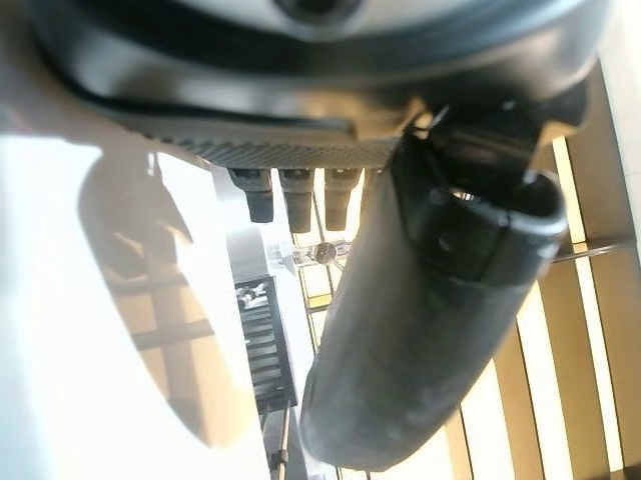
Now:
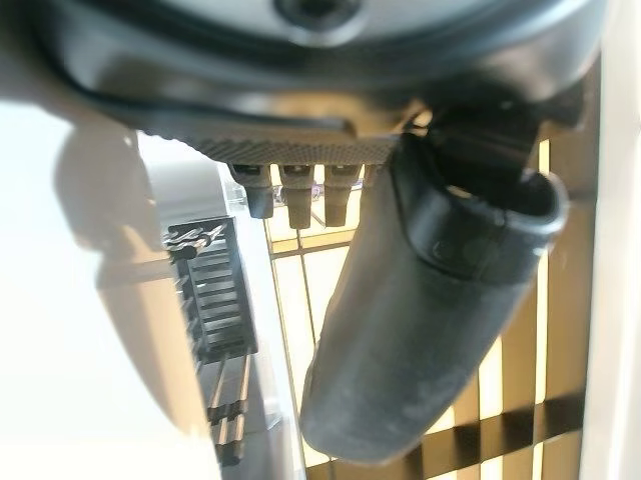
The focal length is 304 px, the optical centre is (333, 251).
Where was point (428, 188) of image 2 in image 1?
on the gripper
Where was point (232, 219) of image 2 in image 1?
[273, 278]
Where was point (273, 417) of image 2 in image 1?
[314, 478]
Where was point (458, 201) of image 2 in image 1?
on the gripper
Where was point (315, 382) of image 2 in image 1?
on the gripper
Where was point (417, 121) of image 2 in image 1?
on the gripper
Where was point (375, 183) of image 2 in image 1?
on the gripper
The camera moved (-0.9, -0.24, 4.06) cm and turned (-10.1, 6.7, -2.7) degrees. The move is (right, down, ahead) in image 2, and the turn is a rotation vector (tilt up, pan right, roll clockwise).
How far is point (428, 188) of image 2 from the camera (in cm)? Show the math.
In image 1: it moves with the camera, so can't triangulate
Depth: about 4.8 cm
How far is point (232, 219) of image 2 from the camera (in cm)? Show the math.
In image 1: (273, 278)
Lens distortion: small
Corrected for the turn = (273, 278) rotated by (10.1, -6.7, 2.7) degrees = (235, 220)
Shift in x = 235 - 232 = 3 px, too small to triangulate
Depth: about 45.8 cm
